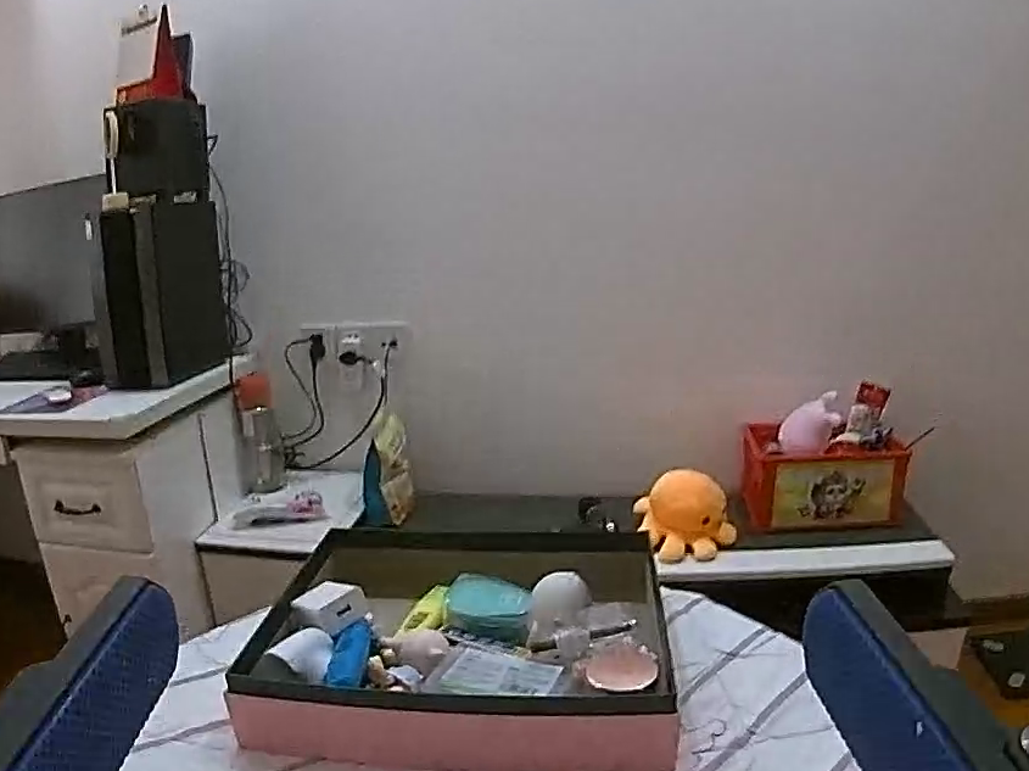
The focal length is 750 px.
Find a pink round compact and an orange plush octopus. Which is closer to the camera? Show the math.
Pink round compact: at (619, 668), depth ≈ 42.8 cm
Orange plush octopus: at (680, 508), depth ≈ 131.2 cm
Depths: 42.8 < 131.2
Answer: pink round compact
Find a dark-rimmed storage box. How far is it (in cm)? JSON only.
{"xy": [577, 733], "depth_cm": 39.7}
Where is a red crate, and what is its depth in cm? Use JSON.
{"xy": [815, 492], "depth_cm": 134.5}
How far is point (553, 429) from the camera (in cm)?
162.0
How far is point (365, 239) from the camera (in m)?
1.599
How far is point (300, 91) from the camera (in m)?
1.556
